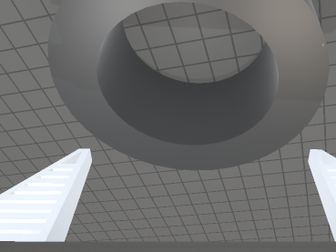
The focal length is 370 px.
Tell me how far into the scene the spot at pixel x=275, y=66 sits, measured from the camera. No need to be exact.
Approximately 0.16 m.
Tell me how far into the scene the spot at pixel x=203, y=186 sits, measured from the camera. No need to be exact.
Approximately 0.29 m.
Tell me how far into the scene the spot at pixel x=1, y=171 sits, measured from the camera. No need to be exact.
Approximately 0.30 m.
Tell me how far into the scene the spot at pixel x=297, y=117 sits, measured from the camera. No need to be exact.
Approximately 0.16 m.
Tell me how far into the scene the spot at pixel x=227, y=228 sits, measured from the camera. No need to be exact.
Approximately 0.32 m.
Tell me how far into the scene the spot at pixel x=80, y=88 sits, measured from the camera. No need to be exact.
Approximately 0.16 m.
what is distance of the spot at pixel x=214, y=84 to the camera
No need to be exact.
Approximately 0.21 m.
